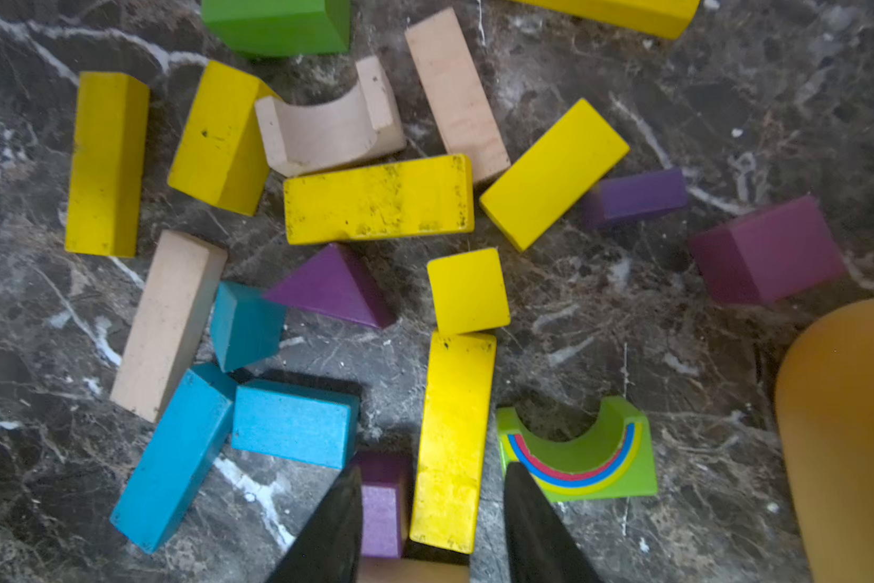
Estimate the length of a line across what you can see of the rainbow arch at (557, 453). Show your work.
Actual size ≈ 5.8 cm
Opposite edges: (501, 459), (651, 443)
Apparent size = sqrt((651 - 501)^2 + (459 - 443)^2) = 151 px
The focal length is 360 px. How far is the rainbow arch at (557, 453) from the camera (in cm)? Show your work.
Depth = focal length * actual size / apparent size = 360 * 5.8 / 151 = 13.8 cm
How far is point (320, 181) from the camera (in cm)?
16.6
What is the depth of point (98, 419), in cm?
20.3
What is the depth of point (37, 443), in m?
0.209
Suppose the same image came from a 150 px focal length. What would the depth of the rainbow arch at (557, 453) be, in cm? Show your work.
Depth = focal length * actual size / apparent size = 150 * 5.8 / 151 = 5.8 cm
